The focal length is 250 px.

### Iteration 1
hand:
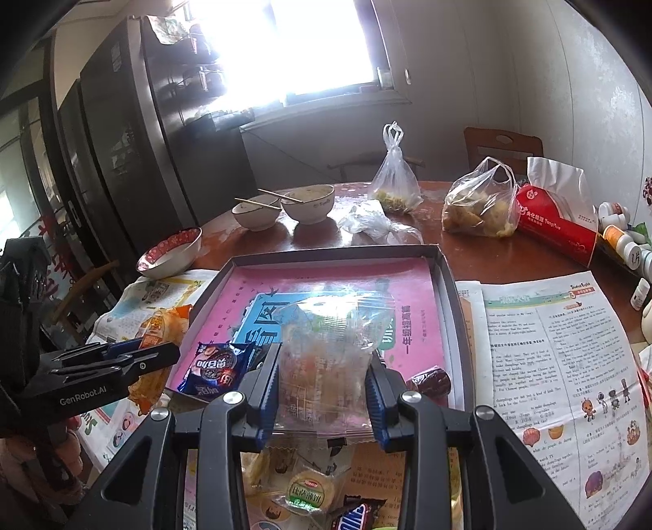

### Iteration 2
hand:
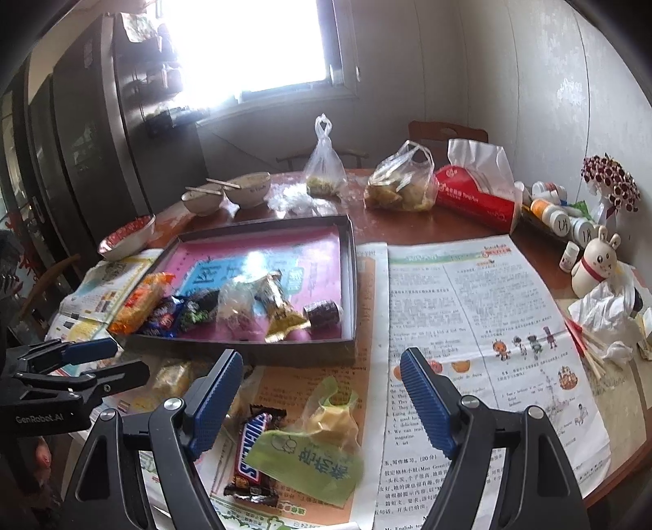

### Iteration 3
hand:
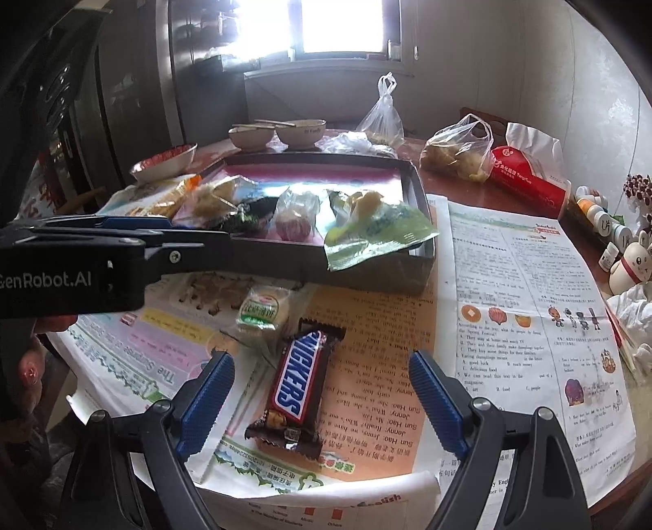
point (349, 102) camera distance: 105.4 cm
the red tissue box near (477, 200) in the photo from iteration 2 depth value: 37.2 cm
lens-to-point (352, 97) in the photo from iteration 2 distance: 101.3 cm
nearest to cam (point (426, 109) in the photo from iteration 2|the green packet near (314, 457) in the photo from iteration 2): The green packet near (314, 457) in the photo from iteration 2
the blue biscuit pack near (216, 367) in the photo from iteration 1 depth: 21.9 cm
